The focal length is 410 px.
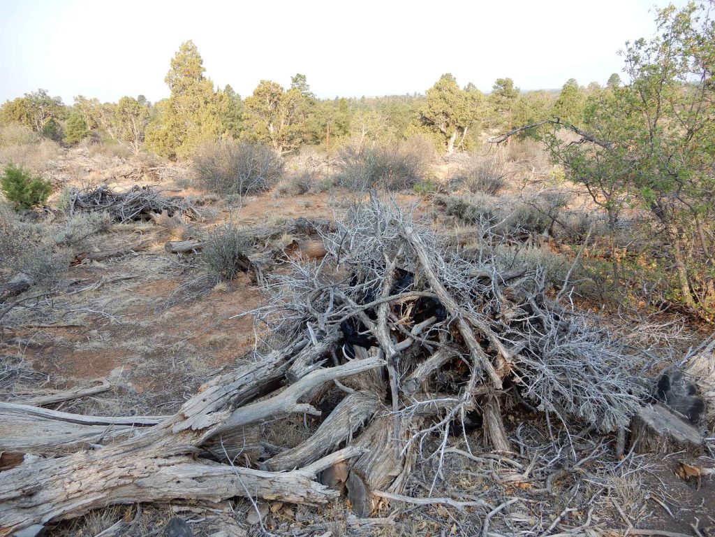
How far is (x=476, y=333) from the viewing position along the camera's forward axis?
2779mm

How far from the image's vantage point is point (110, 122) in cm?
2620

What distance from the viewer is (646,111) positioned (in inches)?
166

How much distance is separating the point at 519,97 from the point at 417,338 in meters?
26.0

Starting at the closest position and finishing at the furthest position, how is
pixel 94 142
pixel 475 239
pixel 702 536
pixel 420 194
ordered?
1. pixel 702 536
2. pixel 475 239
3. pixel 420 194
4. pixel 94 142

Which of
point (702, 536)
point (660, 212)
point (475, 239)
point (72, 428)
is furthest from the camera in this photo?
point (475, 239)

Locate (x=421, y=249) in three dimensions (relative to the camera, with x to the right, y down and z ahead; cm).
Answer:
(44, -13, 283)

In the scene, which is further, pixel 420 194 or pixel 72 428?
pixel 420 194

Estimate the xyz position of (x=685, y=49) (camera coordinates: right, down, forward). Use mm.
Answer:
(3141, -2091, 3961)

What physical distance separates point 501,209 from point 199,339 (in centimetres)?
669

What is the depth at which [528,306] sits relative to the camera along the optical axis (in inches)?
120

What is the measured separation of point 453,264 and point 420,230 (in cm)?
60

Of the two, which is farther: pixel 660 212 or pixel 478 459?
pixel 660 212

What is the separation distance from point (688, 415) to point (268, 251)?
18.0 ft

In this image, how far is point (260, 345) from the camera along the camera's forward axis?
164 inches

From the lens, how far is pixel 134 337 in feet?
15.0

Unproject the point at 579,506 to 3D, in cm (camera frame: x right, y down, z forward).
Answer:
(115, 122, 213)

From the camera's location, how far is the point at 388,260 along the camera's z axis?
10.1 ft

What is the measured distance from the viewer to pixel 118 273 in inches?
259

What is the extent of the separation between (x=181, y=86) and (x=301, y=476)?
20666 millimetres

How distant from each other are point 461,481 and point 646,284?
3578 millimetres

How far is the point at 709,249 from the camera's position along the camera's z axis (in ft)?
13.6

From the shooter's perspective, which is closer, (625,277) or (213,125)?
(625,277)
